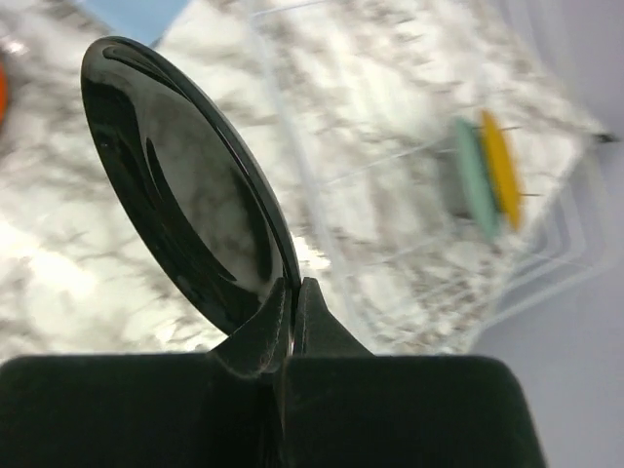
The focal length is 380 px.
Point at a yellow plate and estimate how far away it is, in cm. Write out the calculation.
Pixel: (494, 145)
Endpoints: (486, 110), (517, 229)
Size in the image = √((517 − 486)² + (229 − 110)²) = 123 px
Physical size ≈ 12.9 cm
Distance = focal length × physical size ÷ size in the image = 380 × 12.9 ÷ 123 = 39.9 cm
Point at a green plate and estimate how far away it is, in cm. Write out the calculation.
Pixel: (473, 171)
Endpoints: (458, 118), (491, 240)
Size in the image = √((491 − 458)² + (240 − 118)²) = 126 px
Physical size ≈ 13.0 cm
Distance = focal length × physical size ÷ size in the image = 380 × 13.0 ÷ 126 = 39.2 cm
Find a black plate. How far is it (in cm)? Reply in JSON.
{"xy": [196, 195], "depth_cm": 17.9}
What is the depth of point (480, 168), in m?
0.379
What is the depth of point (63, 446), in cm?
3.0
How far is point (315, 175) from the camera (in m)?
0.450
